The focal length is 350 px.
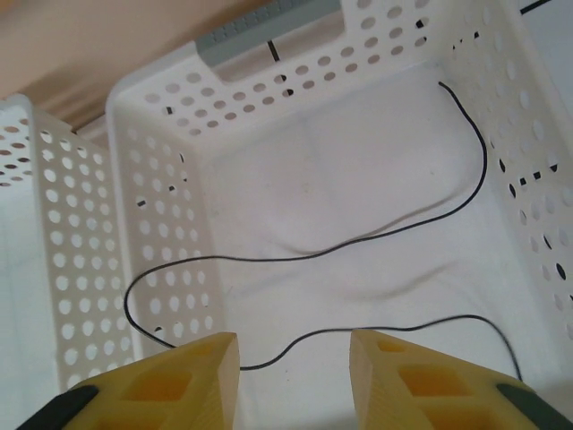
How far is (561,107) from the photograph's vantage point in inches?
5.24

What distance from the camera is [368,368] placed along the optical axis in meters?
0.074

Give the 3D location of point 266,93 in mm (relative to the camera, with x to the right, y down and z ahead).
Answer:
(-13, -82, 231)

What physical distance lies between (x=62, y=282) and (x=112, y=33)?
0.186 m

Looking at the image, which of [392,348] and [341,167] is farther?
[341,167]

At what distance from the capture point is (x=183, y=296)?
0.708 feet

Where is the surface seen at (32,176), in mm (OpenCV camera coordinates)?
(-160, -27, 220)

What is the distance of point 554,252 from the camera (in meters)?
0.164

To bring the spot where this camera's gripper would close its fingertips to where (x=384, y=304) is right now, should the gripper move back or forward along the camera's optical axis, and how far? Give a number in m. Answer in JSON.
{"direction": "forward", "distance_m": 0.124}

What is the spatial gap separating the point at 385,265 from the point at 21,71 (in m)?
0.302

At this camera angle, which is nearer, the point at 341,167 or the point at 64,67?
the point at 341,167

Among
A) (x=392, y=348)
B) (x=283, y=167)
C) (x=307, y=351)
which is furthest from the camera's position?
(x=283, y=167)

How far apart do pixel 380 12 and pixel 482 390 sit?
19.2 cm

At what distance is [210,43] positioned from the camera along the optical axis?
19.0cm

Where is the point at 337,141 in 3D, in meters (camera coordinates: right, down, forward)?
(0.035, -0.052, 0.242)

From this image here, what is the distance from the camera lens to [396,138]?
0.230 m

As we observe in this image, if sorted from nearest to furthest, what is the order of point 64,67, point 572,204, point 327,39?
1. point 572,204
2. point 327,39
3. point 64,67

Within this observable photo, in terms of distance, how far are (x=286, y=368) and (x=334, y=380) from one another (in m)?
0.031

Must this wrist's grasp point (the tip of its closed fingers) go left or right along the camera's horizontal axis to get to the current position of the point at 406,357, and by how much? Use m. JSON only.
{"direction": "right", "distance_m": 0.023}

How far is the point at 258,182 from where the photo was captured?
25.6 centimetres

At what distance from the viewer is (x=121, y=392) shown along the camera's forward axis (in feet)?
0.205

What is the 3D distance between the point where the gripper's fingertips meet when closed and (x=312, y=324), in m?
0.141

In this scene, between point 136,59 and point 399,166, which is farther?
point 136,59

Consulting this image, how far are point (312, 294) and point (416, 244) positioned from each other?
7.3cm

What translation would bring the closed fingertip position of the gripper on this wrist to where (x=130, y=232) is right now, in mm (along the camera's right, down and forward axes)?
(-86, -27, 97)

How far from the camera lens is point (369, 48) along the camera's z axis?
0.213 metres

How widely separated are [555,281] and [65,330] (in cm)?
26.6
